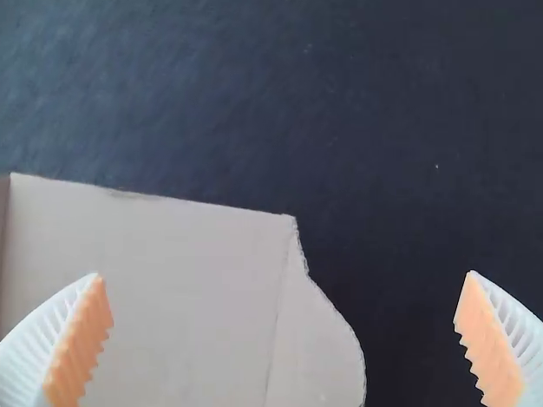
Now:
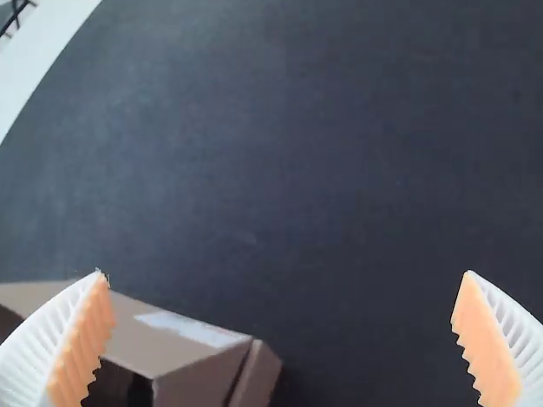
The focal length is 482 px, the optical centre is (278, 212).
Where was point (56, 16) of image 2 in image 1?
out of view
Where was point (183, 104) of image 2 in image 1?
[114, 34]
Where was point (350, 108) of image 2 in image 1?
[367, 31]
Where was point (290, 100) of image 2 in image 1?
[272, 18]
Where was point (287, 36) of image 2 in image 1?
out of view
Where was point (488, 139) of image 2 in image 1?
out of view
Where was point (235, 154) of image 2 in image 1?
[193, 113]
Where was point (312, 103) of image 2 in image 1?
[308, 23]
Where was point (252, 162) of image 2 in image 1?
[221, 127]
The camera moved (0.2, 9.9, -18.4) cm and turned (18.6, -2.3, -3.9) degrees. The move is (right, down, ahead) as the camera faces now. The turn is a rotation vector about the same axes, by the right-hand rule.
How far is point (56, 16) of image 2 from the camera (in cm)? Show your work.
In image 1: out of view, so can't triangulate
Depth ≈ 81.7 cm
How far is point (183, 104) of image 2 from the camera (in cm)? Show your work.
In image 1: (114, 34)
Lens distortion: too large to triangulate
Depth ≈ 57.5 cm
